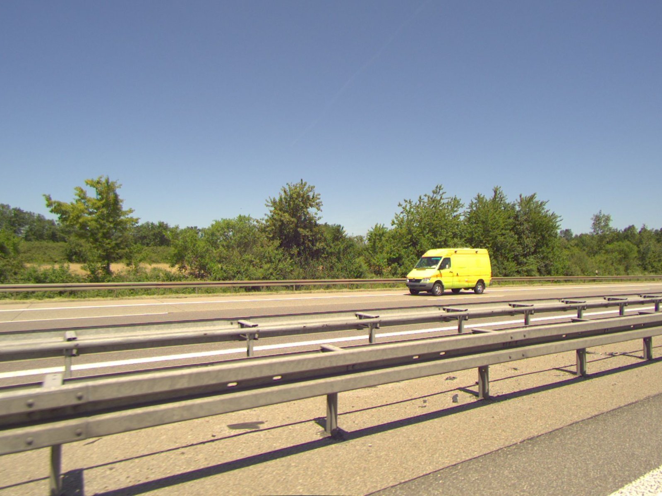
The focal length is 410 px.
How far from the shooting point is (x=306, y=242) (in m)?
28.4

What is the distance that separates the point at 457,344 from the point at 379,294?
17.0m

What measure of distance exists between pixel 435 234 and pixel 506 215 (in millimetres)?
11218

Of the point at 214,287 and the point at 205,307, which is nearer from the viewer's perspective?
the point at 205,307

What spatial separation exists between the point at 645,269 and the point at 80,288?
221 feet

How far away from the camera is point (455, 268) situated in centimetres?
2348

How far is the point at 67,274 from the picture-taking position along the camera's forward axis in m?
20.5

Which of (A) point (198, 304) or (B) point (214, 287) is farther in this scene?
(B) point (214, 287)

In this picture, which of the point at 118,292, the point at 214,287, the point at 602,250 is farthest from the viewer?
the point at 602,250

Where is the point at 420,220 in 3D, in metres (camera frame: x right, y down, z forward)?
(7.80, -2.29, 36.00)

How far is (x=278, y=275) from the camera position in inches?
1055

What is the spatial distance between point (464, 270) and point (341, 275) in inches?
295

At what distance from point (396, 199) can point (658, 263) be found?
52471 millimetres

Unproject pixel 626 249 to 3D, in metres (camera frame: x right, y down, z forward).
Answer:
(37.76, 0.14, 54.52)

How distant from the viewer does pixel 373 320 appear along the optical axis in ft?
20.3

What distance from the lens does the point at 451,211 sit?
39850 millimetres

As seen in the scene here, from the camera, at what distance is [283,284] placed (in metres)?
26.6

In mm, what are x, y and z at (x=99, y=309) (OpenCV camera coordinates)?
(-7642, 1962, 13043)

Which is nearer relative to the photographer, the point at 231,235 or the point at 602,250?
the point at 231,235

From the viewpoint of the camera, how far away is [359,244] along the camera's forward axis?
3374 cm

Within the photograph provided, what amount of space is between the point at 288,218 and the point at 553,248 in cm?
3281

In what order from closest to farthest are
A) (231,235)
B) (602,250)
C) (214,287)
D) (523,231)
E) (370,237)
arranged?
(214,287), (231,235), (370,237), (523,231), (602,250)

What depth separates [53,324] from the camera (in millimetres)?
9648
